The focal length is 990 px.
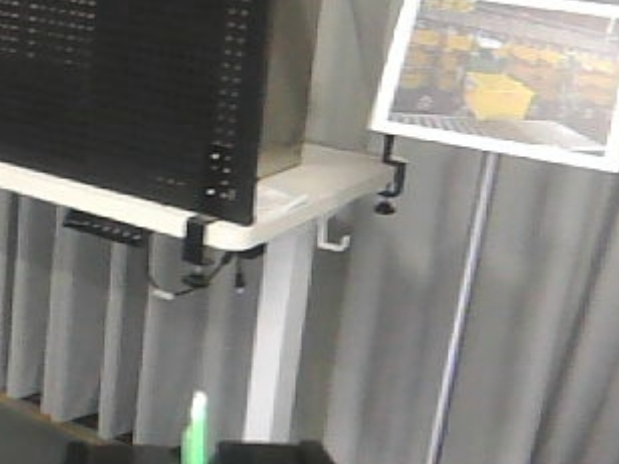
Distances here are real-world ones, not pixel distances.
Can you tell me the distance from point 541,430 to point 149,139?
3.150 feet

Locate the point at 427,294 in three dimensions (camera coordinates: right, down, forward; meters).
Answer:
(0.210, 0.114, 1.829)

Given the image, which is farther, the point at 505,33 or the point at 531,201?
the point at 531,201

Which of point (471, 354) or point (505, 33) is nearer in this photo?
point (505, 33)

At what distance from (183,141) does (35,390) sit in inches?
50.29

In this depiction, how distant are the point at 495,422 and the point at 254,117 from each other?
0.887 metres

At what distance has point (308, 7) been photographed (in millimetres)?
1320

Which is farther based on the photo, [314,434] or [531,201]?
[314,434]

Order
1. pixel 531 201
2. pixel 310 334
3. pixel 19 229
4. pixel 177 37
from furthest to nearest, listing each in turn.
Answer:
pixel 19 229 > pixel 310 334 > pixel 531 201 > pixel 177 37

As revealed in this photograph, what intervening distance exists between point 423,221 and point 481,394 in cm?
32.4

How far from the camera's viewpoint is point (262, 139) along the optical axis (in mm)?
1290

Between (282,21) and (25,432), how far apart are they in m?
1.374

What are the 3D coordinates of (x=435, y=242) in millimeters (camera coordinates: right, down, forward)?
(220, 19, 1804)

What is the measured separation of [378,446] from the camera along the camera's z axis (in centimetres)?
193.0

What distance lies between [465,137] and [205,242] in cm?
33.8

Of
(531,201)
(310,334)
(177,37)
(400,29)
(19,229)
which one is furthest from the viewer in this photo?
(19,229)

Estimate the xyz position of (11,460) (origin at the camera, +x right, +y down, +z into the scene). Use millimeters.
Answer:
(-646, 500, 2094)

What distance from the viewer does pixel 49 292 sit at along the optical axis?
2199 millimetres

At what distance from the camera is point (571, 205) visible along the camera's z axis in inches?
66.00

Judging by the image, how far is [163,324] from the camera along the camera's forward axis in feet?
6.758

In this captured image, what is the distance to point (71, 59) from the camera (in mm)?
1261

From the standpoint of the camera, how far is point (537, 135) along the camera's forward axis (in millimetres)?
1224

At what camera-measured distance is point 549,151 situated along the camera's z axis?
3.982 ft
